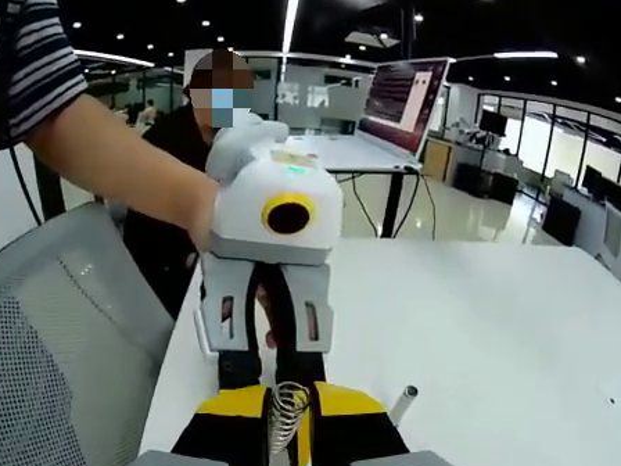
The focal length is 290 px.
Prompt: Which is further off, the point at (451,179) or the spring? Answer "None" if you can't see it.
Response: point at (451,179)

Prompt: What is the depth value of the pin, in millimeters? Answer "None" if you can't see it.
Response: 198

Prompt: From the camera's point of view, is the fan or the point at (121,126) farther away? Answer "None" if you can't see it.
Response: None

